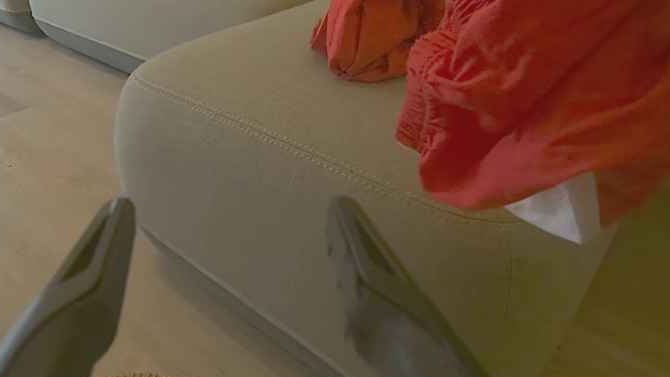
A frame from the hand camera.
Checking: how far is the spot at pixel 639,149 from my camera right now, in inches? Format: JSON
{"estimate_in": 7.5}
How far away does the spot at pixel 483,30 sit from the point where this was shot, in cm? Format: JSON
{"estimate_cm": 19.0}
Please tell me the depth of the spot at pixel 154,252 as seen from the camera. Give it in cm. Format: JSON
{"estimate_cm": 80.4}
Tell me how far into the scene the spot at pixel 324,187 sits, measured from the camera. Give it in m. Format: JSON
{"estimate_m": 0.458}
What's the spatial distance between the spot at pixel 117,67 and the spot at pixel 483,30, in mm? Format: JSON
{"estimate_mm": 1349}
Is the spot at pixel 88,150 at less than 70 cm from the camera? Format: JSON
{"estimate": false}
